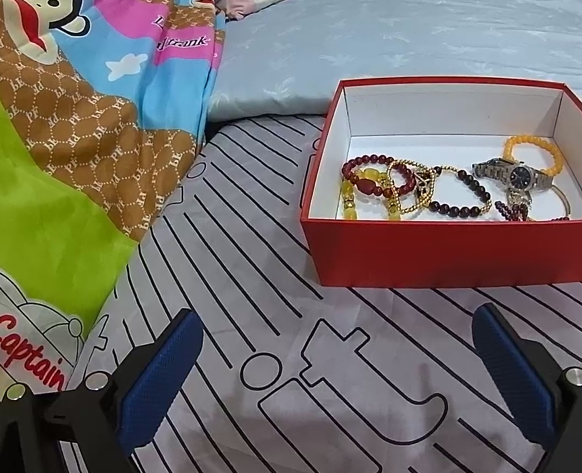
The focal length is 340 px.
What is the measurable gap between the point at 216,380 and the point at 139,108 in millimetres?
349

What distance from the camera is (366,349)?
0.190m

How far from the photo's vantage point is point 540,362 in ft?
0.205

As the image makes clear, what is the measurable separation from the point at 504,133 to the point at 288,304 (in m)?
0.266

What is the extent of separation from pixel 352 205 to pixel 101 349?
0.233 m

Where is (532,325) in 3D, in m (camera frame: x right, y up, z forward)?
(0.145, -0.058, 0.164)

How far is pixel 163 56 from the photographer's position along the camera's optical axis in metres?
0.444

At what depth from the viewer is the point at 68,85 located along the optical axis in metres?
0.302

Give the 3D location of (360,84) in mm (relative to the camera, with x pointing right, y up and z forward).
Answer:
(62, 142, 289)

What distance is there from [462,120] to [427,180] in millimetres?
92

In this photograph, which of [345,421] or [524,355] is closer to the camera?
[524,355]

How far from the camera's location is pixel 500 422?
0.449 ft

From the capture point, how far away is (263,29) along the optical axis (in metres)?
0.573

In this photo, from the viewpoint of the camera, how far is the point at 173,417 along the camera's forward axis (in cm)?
18.5

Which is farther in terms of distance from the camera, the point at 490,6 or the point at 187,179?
the point at 490,6

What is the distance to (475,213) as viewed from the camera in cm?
22.6

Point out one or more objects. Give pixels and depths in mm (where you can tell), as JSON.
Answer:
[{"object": "cartoon-monkey blanket", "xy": [5, 101]}, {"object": "silver wristwatch", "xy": [513, 175], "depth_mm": 226}, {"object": "light blue quilt", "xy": [472, 29], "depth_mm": 410}, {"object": "pale sheet", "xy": [362, 430], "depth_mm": 159}, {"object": "red box", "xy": [477, 252], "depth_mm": 166}, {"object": "orange bead bracelet", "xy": [535, 156]}]

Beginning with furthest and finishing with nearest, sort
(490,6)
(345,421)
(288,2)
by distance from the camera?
(288,2), (490,6), (345,421)
